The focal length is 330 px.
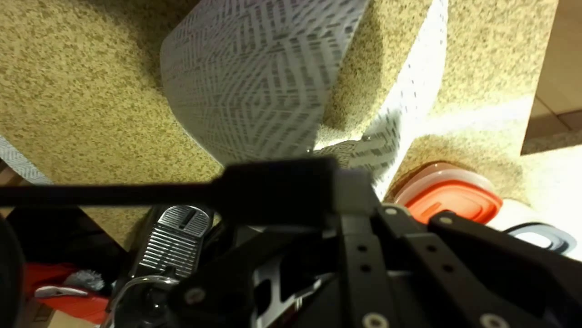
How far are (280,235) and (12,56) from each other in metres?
0.545

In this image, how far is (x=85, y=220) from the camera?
85.9cm

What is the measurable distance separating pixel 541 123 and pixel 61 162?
906 mm

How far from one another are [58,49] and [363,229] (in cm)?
51.4

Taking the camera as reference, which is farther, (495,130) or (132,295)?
(495,130)

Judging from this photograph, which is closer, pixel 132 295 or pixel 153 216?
pixel 132 295

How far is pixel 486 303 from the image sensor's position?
2.93 inches

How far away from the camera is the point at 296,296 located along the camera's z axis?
0.119 m

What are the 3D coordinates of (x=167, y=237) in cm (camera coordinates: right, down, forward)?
(-22.8, 13.0, 60.2)

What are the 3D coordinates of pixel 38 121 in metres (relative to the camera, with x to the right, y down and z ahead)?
(-0.405, -0.069, 0.532)

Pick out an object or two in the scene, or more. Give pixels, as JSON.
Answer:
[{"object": "towel", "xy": [254, 96]}]

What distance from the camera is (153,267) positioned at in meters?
0.547

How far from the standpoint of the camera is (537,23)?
0.441 m

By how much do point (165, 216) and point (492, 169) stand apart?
60.9 centimetres

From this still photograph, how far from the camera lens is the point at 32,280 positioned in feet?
2.589

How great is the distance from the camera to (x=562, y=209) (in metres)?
0.699

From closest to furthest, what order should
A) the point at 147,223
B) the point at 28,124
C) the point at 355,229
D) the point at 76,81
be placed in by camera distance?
1. the point at 355,229
2. the point at 76,81
3. the point at 28,124
4. the point at 147,223

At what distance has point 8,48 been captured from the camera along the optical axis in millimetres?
453
